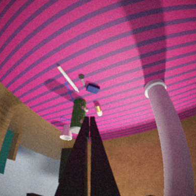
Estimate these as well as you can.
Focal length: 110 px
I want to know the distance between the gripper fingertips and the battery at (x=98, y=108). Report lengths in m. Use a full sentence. The battery at (x=98, y=108) sits 0.33 m from the gripper's fingertips.
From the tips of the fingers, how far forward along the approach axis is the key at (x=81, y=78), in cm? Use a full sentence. In the pointing direction, the distance still to close between the jaws and the key at (x=81, y=78) is 22 cm.
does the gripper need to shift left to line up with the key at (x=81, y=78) Yep.
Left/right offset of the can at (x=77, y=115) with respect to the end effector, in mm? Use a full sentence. The TCP must translate sideways to align with the can at (x=77, y=115), by 55 mm left.
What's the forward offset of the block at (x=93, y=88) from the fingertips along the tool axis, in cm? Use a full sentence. The approach-axis offset between the TCP and the block at (x=93, y=88) is 21 cm.
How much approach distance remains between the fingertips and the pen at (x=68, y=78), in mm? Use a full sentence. The pen at (x=68, y=78) lies ahead of the gripper tips, along the gripper axis, by 217 mm.
